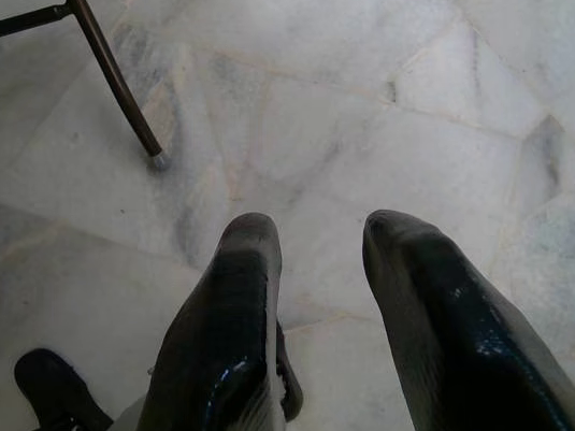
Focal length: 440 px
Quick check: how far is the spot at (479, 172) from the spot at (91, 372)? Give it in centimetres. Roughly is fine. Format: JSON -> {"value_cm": 66}
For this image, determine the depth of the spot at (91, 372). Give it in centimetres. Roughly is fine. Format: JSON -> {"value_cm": 65}
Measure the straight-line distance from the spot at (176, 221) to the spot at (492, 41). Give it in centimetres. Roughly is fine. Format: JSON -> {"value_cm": 56}
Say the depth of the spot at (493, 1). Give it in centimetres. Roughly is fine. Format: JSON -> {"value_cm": 67}
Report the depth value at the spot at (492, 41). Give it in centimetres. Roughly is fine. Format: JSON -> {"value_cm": 66}
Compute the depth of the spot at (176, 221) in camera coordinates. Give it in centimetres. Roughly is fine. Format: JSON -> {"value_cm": 66}
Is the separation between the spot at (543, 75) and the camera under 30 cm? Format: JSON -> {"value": false}
